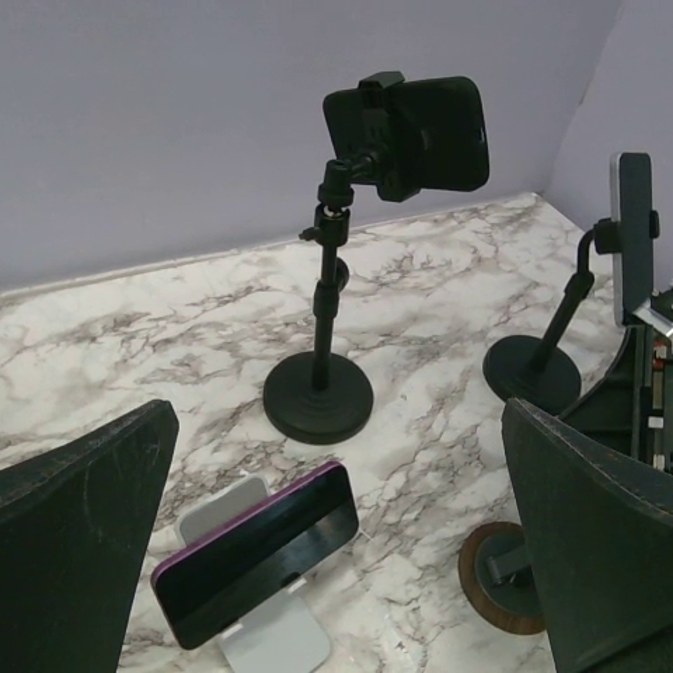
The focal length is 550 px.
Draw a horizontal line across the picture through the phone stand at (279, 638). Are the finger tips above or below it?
above
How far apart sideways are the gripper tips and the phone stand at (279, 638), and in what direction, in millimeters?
55 to the left
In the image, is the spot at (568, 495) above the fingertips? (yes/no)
no
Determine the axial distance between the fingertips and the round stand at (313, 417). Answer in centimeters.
20.6
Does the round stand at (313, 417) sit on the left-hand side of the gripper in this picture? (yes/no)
yes
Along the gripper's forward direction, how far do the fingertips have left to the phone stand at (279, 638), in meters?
0.010
